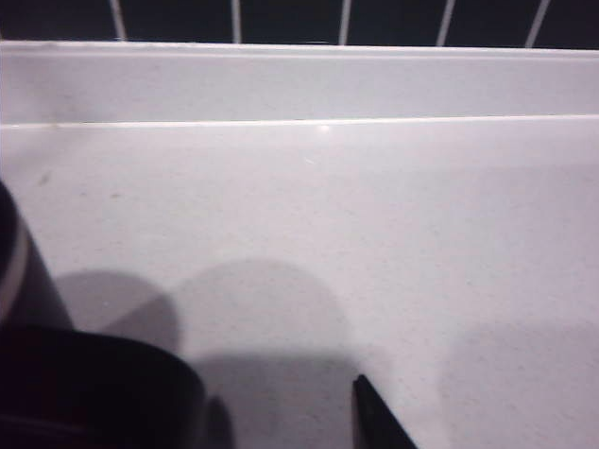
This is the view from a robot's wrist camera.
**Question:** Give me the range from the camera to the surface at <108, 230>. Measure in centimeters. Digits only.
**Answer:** 23.9

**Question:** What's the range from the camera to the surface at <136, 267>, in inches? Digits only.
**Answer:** 8.6

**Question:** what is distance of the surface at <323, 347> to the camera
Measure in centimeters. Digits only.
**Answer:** 19.2

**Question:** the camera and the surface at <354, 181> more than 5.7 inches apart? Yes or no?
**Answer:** yes

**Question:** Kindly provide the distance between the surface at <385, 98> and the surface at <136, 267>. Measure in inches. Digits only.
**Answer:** 8.9

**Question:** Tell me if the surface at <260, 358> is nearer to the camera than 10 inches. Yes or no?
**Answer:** yes

